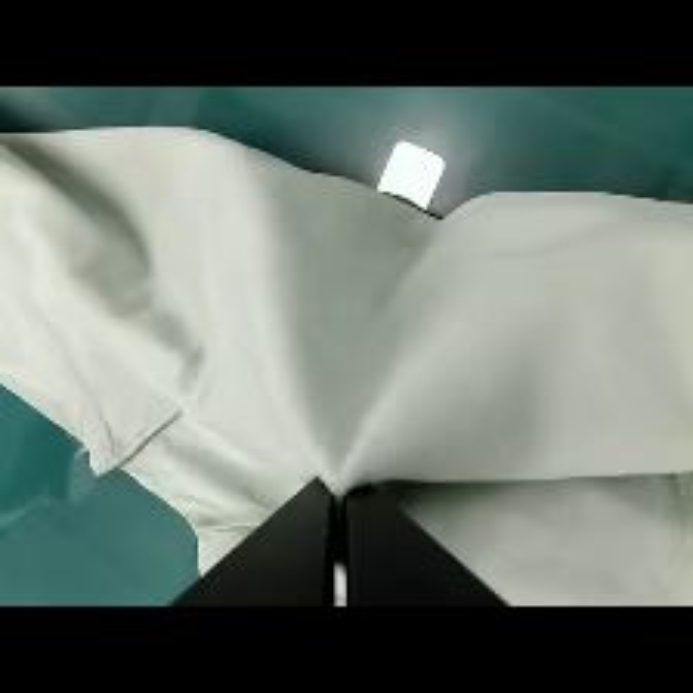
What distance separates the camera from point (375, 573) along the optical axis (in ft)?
0.384

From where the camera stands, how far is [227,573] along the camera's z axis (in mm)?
112

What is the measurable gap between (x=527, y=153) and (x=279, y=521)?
24.5cm

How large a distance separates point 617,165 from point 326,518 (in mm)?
239

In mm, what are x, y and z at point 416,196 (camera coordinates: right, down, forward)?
(55, -90, 336)

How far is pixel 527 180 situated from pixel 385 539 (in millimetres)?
240

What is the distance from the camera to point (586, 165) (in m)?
0.306

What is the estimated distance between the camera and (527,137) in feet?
1.031

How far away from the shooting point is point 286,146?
13.94 inches

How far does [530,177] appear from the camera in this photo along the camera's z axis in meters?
0.316

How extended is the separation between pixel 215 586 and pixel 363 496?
0.050 meters

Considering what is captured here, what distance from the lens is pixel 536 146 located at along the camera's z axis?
1.027 ft

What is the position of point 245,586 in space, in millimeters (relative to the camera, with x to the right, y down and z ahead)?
(-8, 31, 109)

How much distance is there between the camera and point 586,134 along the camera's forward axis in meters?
0.304

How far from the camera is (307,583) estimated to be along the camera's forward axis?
111 millimetres

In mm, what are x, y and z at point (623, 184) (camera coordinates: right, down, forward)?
(137, -85, 301)

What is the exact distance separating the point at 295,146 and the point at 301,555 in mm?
275
